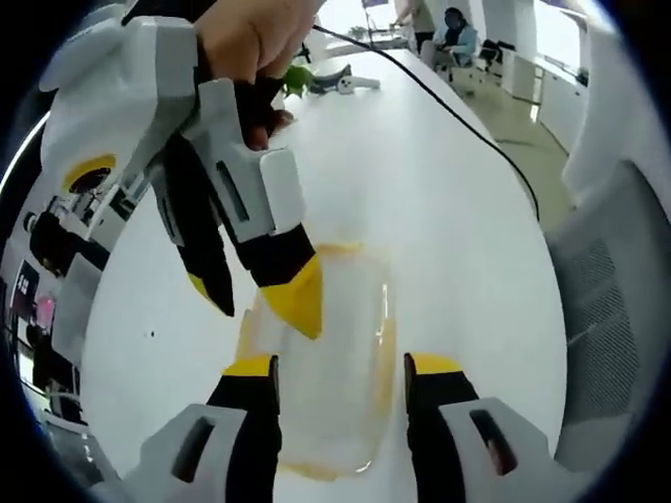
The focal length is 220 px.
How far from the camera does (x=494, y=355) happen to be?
0.161 meters

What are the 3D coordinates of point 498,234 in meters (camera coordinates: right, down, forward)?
(0.195, -0.023, 0.225)

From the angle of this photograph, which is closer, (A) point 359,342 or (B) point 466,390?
(B) point 466,390

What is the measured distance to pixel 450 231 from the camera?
0.802ft

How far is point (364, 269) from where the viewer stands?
247 mm

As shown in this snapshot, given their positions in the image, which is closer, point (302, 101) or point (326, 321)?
point (326, 321)

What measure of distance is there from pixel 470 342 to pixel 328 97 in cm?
72.2

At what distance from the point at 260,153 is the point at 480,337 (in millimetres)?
229

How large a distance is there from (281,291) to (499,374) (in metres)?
0.213

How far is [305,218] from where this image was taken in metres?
0.310

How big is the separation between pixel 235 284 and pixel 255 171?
0.824 feet

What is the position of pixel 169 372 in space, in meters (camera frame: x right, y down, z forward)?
(-0.263, 0.184, 0.226)

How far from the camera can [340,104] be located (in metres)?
0.526

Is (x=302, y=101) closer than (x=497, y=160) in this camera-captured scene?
No

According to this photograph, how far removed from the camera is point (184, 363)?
9.09 inches

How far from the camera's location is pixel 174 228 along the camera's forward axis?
108 mm

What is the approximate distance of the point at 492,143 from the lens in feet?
1.008
